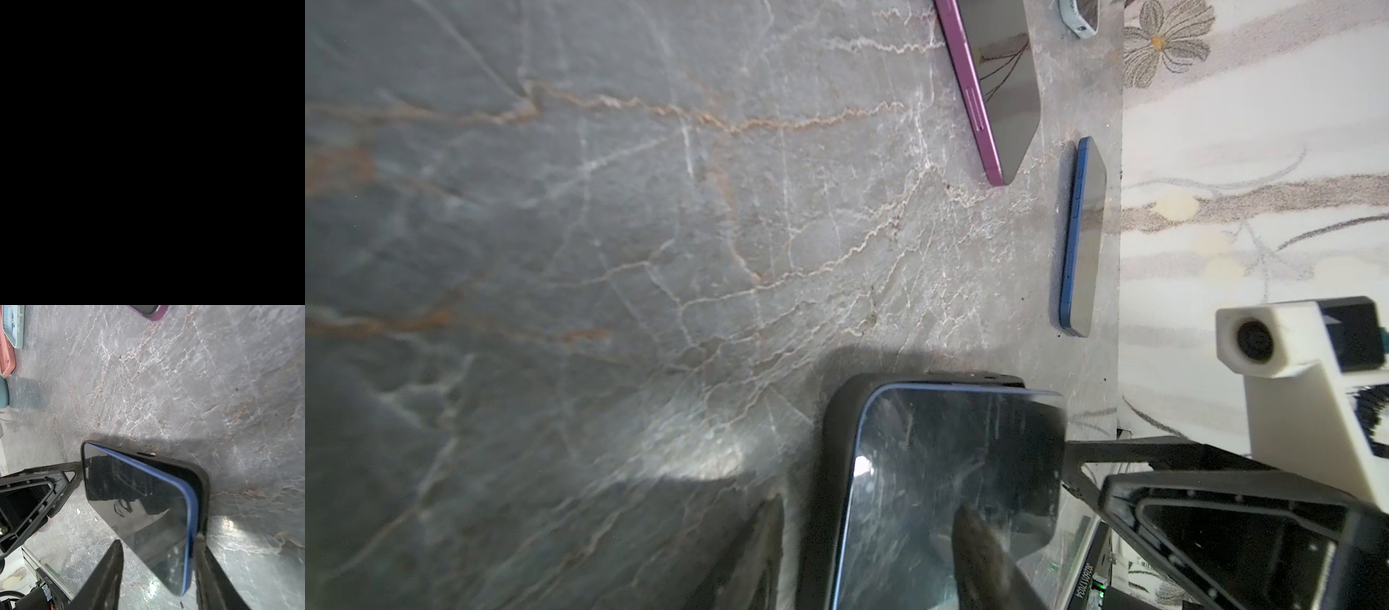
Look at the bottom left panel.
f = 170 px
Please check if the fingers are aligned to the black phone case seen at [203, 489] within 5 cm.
Yes
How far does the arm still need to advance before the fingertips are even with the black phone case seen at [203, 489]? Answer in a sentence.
Looking down the gripper's axis, the fingertips are behind the black phone case seen at [203, 489] by 2.4 cm.
